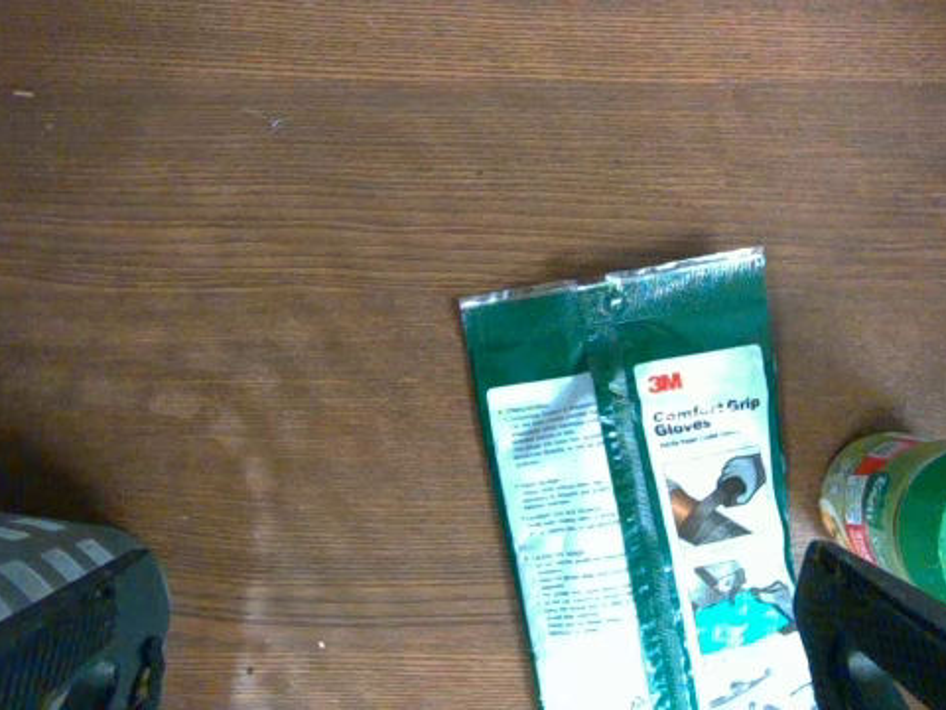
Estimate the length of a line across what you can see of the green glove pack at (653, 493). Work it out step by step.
Physical span ≈ 13.3 cm
Edges: (502, 511), (782, 478)
Span in the image = √((782 - 502)² + (511 - 478)²) = 282 px
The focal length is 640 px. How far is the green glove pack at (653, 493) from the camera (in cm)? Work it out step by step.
Distance = focal length × physical span / span in the image = 640 × 13.3 / 282 = 30.2 cm
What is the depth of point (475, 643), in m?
0.309
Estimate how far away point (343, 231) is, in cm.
31.6
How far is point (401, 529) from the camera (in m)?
0.311
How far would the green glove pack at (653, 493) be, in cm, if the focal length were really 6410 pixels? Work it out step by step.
Distance = focal length × physical span / span in the image = 6410 × 13.3 / 282 = 302.3 cm
